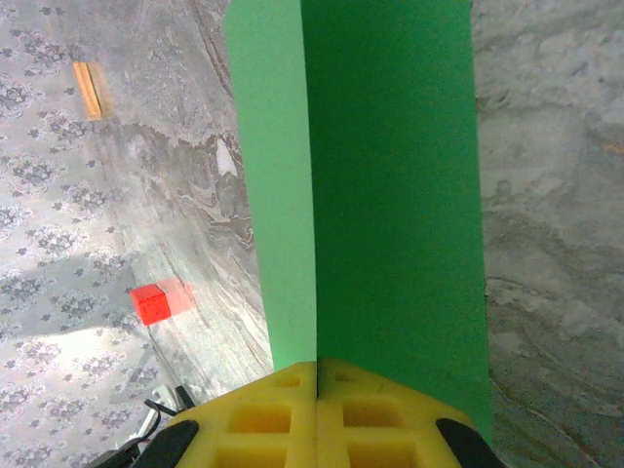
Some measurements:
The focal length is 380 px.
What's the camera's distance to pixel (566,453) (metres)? 0.074 metres
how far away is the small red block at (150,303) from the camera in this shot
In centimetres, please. 42.5 centimetres
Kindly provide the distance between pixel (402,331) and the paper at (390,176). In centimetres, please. 3.7 centimetres
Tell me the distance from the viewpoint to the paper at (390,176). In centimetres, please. 8.3 centimetres
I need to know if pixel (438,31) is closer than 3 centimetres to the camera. no
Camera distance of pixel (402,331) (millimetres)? 91 millimetres
